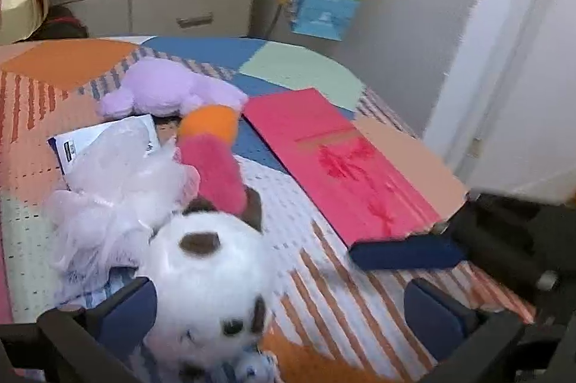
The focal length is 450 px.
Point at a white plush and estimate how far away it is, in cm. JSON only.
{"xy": [213, 289], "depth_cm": 18.1}
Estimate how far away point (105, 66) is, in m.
0.416
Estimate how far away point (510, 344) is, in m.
0.079
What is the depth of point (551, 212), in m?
0.175
